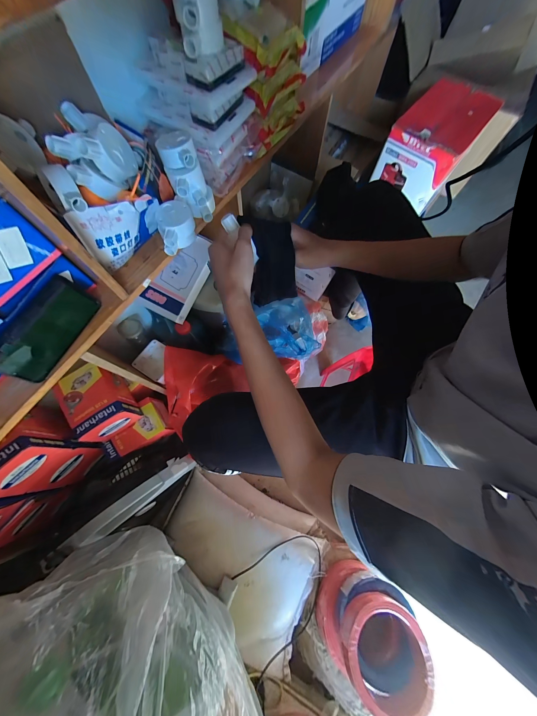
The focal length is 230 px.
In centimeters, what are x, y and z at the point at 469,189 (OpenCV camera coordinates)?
(114.2, -96.0, 132.6)

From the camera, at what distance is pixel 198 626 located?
0.47 meters

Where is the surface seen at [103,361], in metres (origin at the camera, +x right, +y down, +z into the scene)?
(-0.332, 0.007, 0.469)

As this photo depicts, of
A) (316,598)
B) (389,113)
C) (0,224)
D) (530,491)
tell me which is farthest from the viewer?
(389,113)

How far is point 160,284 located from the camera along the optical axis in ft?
1.97

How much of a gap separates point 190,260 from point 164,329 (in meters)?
0.29

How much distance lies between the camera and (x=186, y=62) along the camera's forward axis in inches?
14.76

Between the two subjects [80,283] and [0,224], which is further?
[80,283]

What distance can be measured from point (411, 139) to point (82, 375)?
46.59 inches

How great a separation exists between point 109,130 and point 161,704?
89.7 cm

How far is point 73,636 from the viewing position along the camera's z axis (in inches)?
15.47

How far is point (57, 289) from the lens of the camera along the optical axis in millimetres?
370

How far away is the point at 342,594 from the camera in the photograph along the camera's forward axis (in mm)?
672

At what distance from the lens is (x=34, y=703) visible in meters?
0.33

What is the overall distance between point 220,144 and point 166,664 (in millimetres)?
964

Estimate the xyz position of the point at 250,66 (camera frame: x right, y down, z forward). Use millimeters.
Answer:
(-32, -523, 417)

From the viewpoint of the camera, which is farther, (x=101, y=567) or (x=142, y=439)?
(x=142, y=439)

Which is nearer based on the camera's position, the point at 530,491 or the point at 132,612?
the point at 530,491

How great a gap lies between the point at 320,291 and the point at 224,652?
0.99 meters

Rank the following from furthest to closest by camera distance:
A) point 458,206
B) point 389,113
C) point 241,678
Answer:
point 458,206 > point 389,113 > point 241,678

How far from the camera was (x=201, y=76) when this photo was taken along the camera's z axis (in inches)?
14.86

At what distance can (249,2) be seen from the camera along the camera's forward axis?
1.366ft

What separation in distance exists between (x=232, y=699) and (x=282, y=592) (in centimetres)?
30.0
